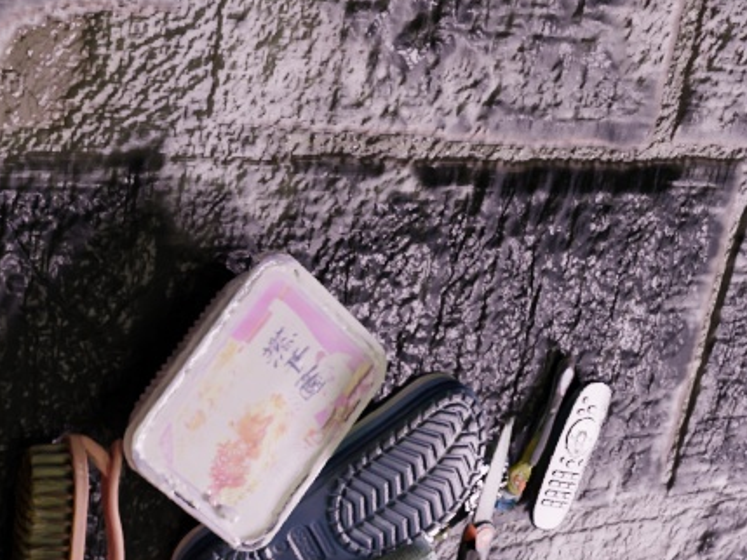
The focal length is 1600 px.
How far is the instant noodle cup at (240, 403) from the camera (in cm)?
106.9
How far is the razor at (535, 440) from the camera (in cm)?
131.7
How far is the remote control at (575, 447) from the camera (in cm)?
134.7
